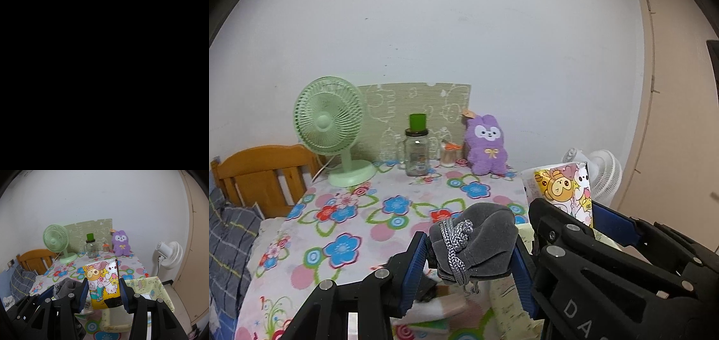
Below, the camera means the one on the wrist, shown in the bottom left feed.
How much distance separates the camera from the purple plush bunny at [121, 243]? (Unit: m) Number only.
0.592
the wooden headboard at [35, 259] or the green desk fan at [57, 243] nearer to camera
green desk fan
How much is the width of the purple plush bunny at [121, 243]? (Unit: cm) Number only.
13.6
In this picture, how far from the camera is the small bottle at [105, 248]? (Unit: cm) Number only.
65.5
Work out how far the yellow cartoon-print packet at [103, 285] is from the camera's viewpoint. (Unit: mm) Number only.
108
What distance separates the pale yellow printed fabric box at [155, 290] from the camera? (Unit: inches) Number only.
9.2
